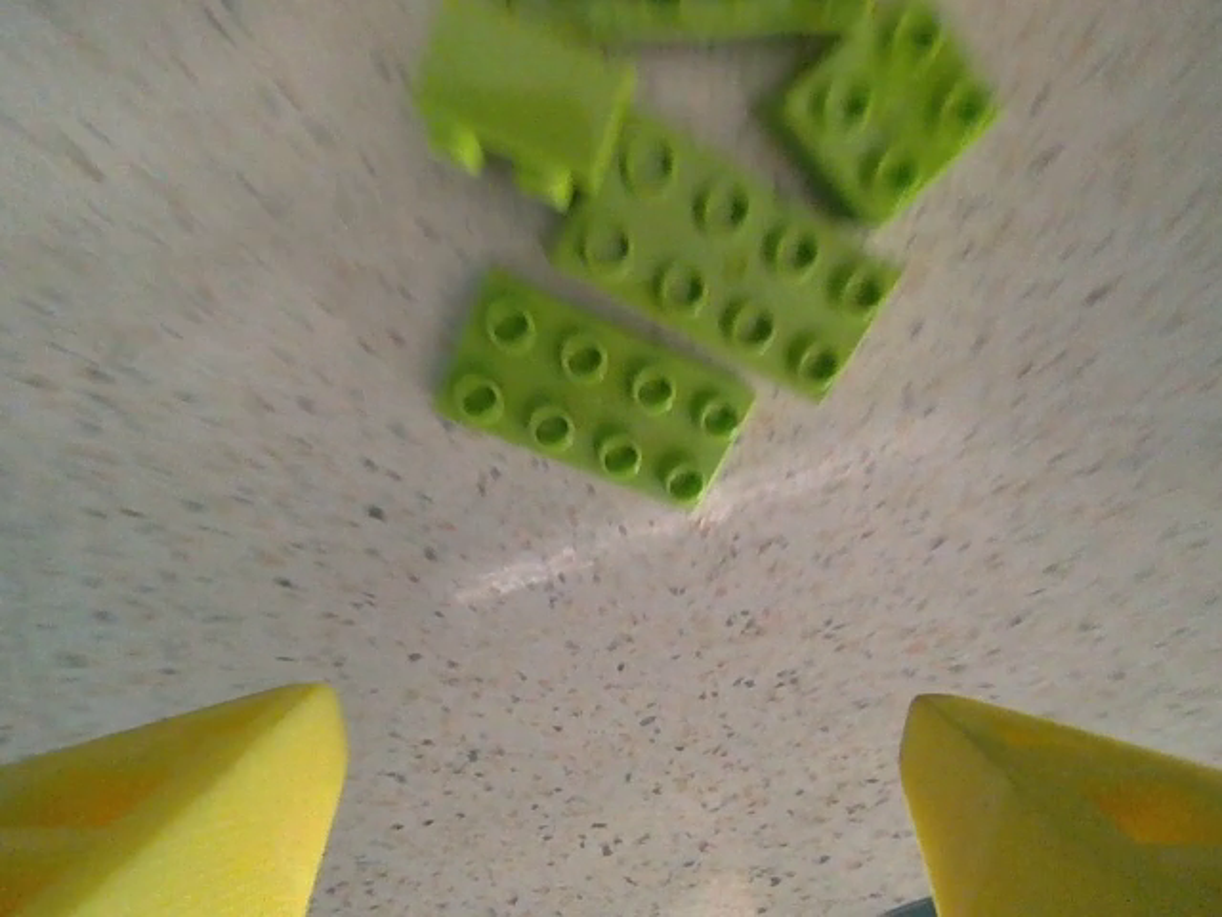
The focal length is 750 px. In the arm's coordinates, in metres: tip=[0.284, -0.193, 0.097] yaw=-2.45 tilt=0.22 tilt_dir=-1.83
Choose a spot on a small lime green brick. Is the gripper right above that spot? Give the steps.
Small lime green brick: pixel (884, 113)
Spot straight below the gripper: (556, 482)
Gap right in the image ~ 0.060 m
Gap up in the image ~ 0.077 m
Image right, in the arm's axes = (cos(yaw), sin(yaw)) = (cos(-2.45), sin(-2.45)) = (-0.770, -0.638)
Image up, in the arm's axes = (-sin(yaw), cos(yaw)) = (0.638, -0.770)
Move = gap right * image right + gap up * image up = 0.060 * (-0.770, -0.638) + 0.077 * (0.638, -0.770) = (0.003, -0.098) m
New position = tip + move = (0.284, -0.193) + (0.003, -0.098) = (0.287, -0.291) m
Length of the move = sqrt(0.003**2 + (-0.098)**2) = 0.098 m
Lined up (within 0.02 m)? 0.098 >= 0.02, so no
